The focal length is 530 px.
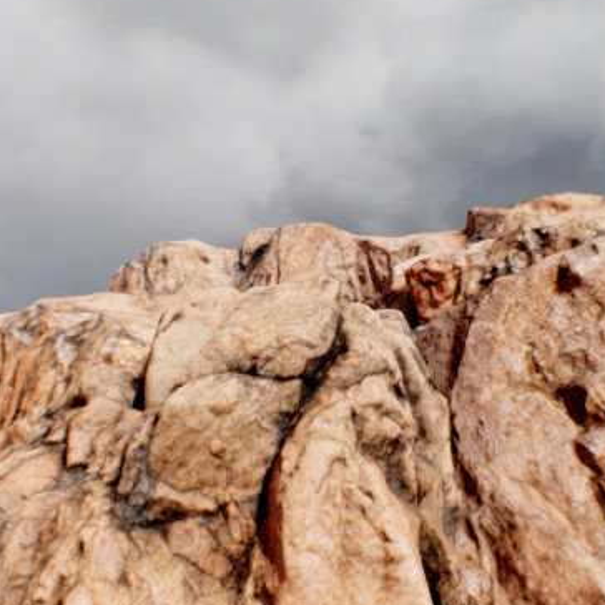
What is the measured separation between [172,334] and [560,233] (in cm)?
5767

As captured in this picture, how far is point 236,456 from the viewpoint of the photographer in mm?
8861

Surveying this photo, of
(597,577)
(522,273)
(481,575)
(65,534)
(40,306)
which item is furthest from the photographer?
(40,306)

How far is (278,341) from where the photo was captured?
905cm

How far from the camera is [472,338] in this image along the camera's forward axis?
10.0m

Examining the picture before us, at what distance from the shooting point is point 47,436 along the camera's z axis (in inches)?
516

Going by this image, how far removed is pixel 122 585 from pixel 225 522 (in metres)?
1.55

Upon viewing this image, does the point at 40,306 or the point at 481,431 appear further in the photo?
the point at 40,306

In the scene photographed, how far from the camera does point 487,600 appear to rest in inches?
311

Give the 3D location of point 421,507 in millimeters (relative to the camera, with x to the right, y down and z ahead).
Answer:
(1932, 3247, 8509)

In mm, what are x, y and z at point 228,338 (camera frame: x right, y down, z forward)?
(-1249, 617, 9690)

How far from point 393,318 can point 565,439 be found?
5.57m

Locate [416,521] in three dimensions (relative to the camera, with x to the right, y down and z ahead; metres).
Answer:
(1.61, 3.00, 7.41)

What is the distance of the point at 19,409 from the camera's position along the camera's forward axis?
2191 inches

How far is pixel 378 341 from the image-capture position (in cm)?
965

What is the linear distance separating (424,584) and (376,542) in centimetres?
71

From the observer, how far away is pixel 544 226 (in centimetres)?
6102

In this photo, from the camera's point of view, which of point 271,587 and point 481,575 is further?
point 481,575

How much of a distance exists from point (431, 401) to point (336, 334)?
211cm

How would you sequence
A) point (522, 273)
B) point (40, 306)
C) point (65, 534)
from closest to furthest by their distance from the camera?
point (65, 534) → point (522, 273) → point (40, 306)

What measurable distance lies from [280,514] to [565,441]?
4.60m

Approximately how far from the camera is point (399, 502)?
736cm

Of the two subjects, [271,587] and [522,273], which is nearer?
[271,587]
